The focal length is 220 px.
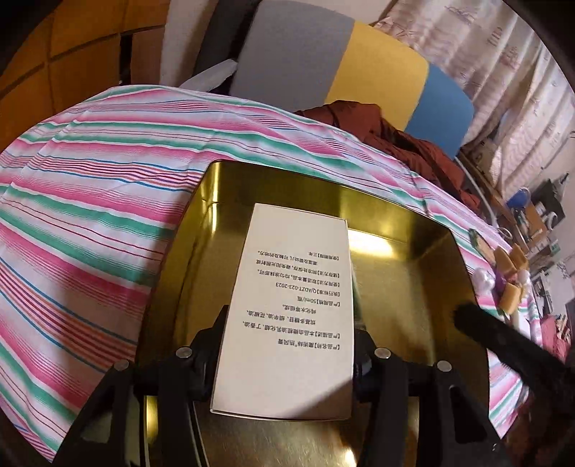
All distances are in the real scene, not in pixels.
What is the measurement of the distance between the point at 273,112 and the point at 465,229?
45.1 centimetres

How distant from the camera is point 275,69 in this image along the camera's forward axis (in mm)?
622

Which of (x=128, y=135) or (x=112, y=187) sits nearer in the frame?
(x=112, y=187)

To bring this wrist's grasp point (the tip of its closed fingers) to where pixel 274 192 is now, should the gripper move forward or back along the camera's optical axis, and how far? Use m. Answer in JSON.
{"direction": "forward", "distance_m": 0.059}

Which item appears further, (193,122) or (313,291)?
(193,122)

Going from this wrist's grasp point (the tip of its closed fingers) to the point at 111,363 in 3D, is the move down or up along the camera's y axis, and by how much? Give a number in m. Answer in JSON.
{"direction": "down", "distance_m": 0.044}

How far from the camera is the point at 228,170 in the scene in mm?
169

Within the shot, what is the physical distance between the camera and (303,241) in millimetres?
101

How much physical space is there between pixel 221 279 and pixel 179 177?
0.125 m

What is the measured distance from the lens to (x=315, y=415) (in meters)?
0.061

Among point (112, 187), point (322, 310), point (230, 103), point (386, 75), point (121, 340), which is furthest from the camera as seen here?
point (386, 75)

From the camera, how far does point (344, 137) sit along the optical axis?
35.2cm

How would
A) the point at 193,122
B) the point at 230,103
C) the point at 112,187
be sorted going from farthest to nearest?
the point at 230,103 → the point at 193,122 → the point at 112,187

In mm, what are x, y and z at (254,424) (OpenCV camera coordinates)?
(-19, 115, 112)

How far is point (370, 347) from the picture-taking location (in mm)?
81

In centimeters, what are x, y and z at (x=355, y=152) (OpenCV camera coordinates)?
(12.2, -16.4, 32.9)

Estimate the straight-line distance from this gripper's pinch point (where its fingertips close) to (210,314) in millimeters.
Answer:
55

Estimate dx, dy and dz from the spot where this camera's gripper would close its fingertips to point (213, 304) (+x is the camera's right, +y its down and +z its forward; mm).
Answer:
(-50, 4, 21)

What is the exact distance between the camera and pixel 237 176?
0.576ft

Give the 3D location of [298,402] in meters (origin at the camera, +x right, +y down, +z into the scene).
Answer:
(0.005, 0.052, 0.063)

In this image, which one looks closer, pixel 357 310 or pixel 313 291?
pixel 313 291

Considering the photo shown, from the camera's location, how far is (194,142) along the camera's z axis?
0.242 m

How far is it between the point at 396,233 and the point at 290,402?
0.718ft

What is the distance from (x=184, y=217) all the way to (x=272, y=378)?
10.4 cm

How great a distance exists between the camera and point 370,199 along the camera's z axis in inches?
7.66

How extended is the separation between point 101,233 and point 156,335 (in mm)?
124

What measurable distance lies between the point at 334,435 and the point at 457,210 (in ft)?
1.671
